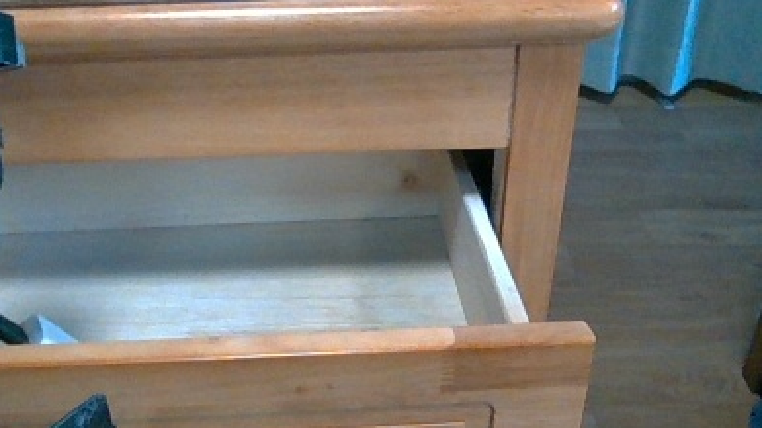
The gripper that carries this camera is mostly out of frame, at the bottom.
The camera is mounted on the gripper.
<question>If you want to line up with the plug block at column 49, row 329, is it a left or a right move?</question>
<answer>The answer is left.</answer>
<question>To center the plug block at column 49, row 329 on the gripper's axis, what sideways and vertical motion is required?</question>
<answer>Move 7.2 inches to the left and 7.6 inches down.</answer>
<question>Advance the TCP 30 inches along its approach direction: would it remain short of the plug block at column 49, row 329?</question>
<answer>No</answer>
